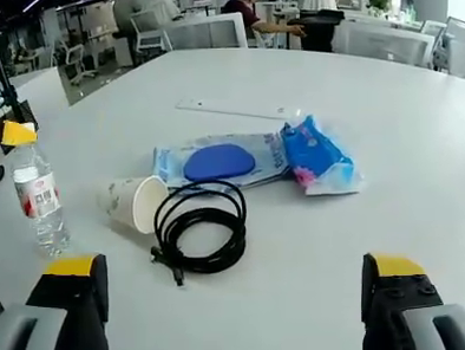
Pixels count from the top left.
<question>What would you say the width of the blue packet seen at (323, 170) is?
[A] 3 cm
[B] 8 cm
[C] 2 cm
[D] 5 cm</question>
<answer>[B]</answer>
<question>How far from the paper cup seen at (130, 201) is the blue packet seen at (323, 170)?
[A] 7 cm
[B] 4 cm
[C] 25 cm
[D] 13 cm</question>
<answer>[C]</answer>
